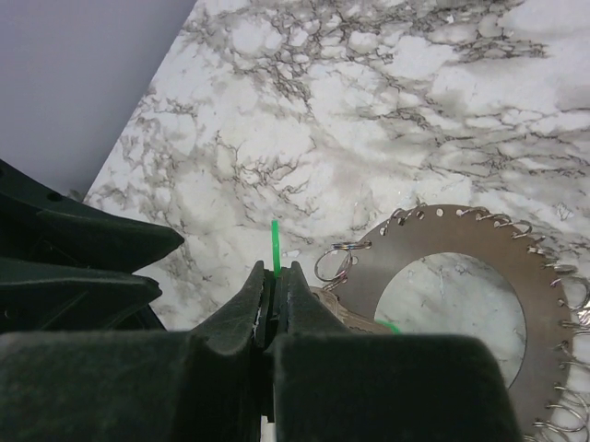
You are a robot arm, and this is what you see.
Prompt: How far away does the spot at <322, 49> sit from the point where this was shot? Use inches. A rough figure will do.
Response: 15

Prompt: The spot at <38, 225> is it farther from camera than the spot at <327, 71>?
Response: Nope.

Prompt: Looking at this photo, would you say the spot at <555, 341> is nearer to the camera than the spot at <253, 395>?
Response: Nope.

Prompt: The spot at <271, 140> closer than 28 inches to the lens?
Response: Yep.

